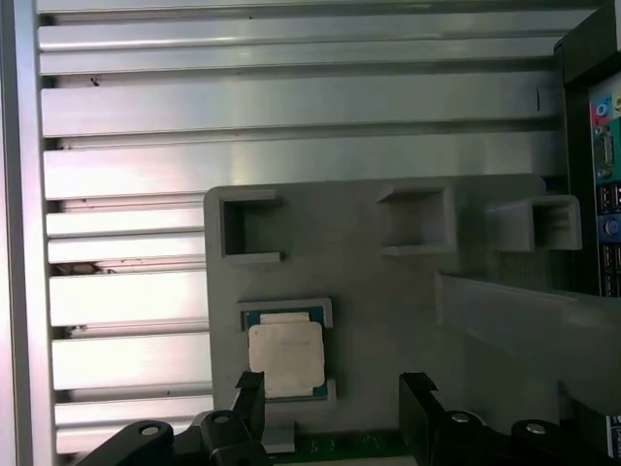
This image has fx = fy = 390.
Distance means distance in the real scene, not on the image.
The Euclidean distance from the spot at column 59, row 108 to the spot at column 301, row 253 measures 0.179 metres.
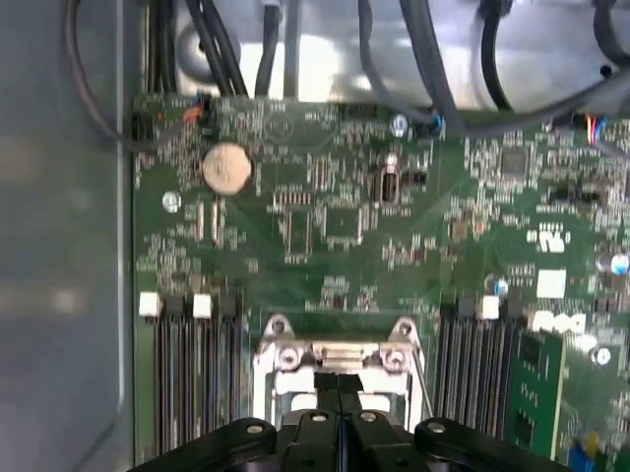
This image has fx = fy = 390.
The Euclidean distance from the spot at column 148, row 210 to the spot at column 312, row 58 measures 0.100 metres.
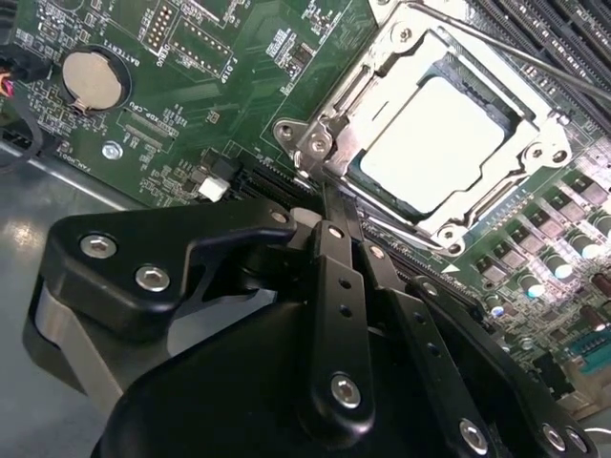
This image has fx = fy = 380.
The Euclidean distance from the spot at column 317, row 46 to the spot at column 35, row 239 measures 0.146 metres.
